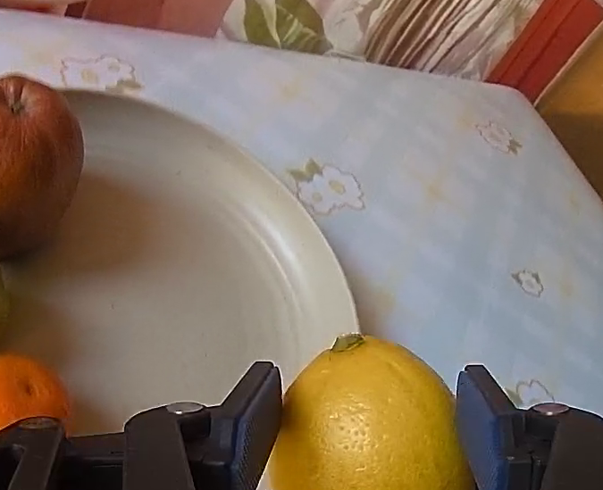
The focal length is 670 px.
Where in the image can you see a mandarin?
(10, 408)

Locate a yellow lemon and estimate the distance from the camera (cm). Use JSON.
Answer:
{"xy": [370, 453], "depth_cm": 13.7}

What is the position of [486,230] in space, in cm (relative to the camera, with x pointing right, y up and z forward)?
(11.5, 0.9, 40.8)

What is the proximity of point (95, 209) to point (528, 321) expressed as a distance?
0.25 metres

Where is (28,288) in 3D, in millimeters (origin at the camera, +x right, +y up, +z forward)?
(-103, -17, 236)

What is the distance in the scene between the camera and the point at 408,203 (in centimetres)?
38.8

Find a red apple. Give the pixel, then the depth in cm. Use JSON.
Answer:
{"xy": [0, 161], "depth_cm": 20.4}

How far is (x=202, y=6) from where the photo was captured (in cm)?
50.5

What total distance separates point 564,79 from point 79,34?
54.7 cm

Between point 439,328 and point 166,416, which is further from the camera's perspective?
point 439,328

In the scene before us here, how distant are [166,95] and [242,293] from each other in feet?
0.42

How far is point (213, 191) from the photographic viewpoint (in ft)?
0.99

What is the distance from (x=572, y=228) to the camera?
0.47 m

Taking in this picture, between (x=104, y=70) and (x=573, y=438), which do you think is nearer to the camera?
(x=573, y=438)

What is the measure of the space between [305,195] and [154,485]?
274mm

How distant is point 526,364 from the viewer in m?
0.35

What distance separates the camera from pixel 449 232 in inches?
15.29

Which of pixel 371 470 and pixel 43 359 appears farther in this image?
pixel 43 359

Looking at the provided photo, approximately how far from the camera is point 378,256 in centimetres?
34.7

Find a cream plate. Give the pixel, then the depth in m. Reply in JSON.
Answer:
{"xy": [201, 261], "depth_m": 0.283}

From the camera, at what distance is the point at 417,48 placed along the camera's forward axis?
0.60 metres
